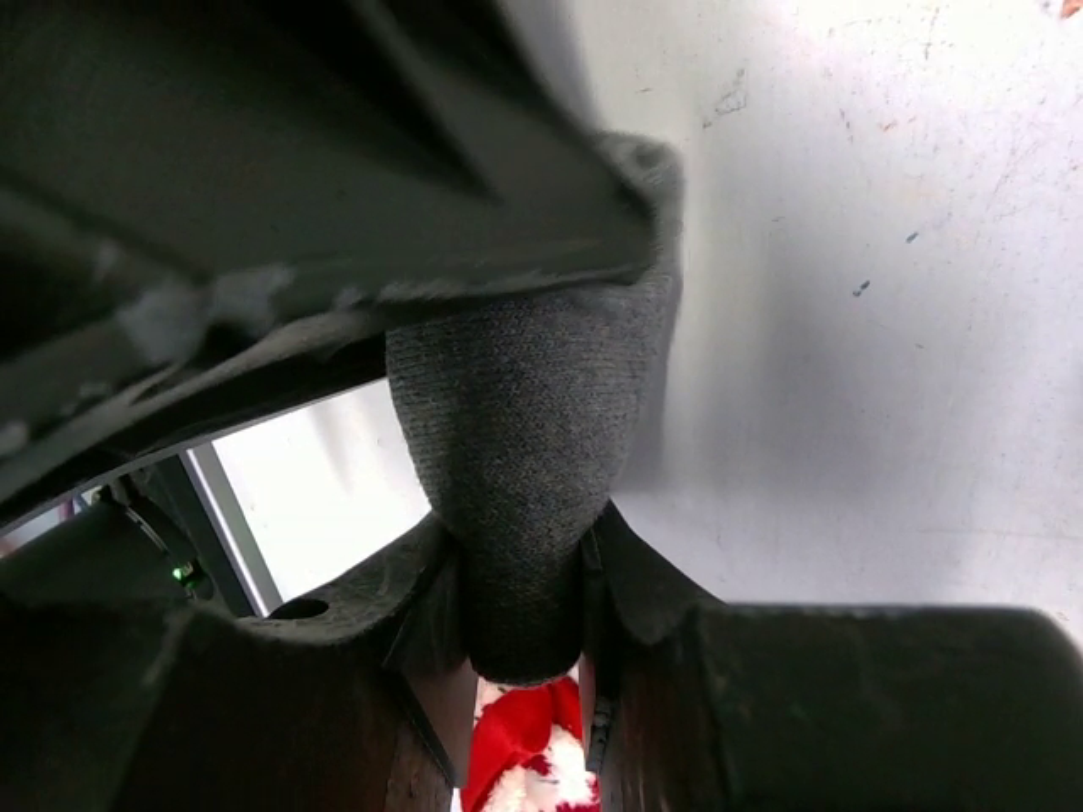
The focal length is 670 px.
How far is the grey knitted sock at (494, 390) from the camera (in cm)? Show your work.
Real span ≈ 4.0 cm
Endpoints: (387, 362), (633, 427)
Span in the image = √((633 - 387)² + (427 - 362)²) = 254 px
Distance from the camera = focal length × real span / span in the image = 670 × 4.0 / 254 = 10.6 cm
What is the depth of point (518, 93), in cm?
8.3
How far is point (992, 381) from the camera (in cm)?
9.7
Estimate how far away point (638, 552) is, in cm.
9.7
